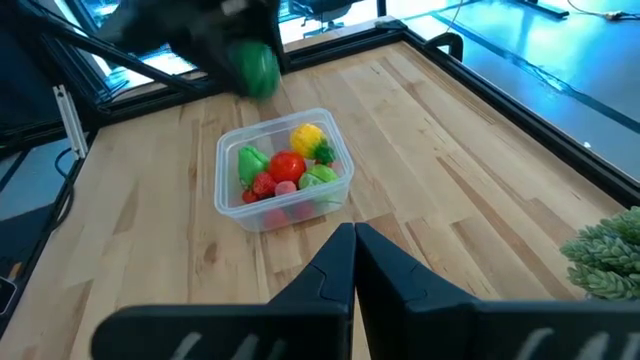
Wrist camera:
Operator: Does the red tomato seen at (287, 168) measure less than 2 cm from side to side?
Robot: no
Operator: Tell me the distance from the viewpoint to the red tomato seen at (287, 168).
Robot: approx. 43.1 cm
